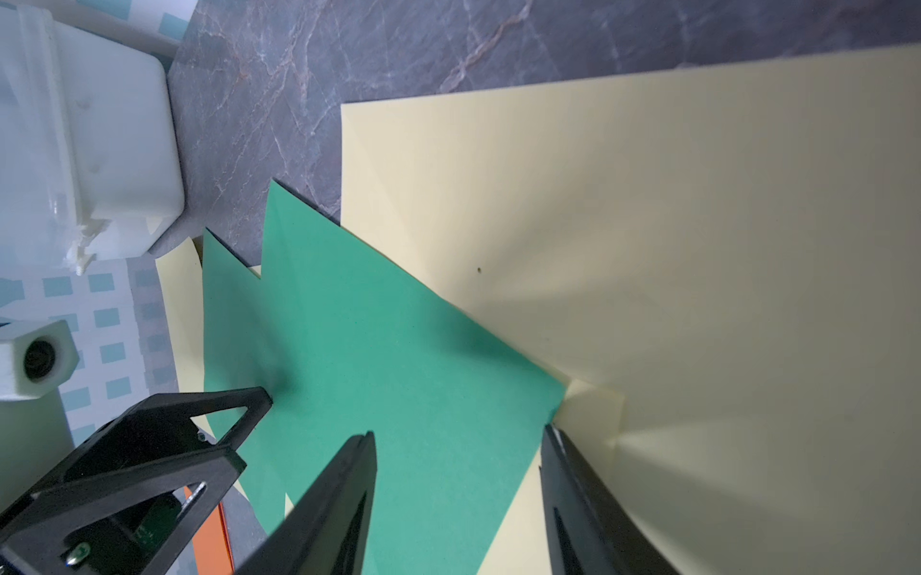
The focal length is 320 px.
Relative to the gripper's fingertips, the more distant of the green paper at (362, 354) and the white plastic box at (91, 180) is the white plastic box.
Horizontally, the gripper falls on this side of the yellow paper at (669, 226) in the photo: left
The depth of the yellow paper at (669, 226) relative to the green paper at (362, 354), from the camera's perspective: closer.
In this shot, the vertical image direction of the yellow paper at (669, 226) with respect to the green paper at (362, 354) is up.
